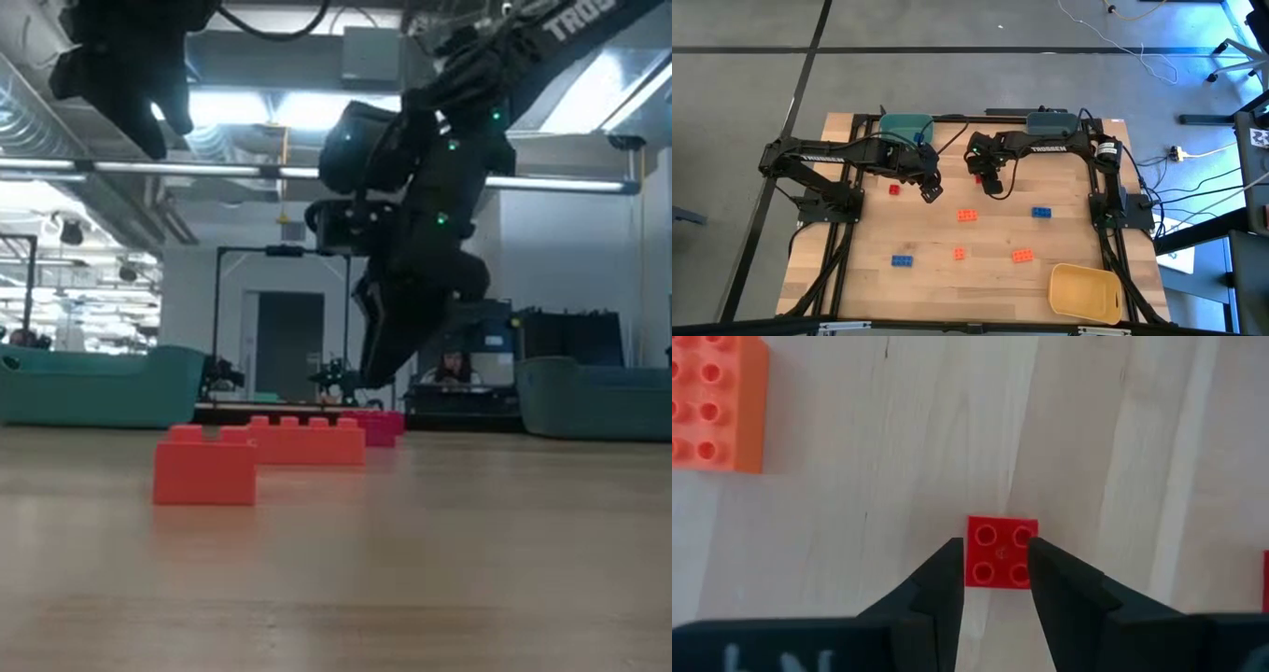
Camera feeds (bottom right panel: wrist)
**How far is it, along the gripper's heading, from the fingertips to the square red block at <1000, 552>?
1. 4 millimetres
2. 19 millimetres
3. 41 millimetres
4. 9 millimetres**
2.

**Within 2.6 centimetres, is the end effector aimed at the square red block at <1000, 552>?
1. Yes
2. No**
1.

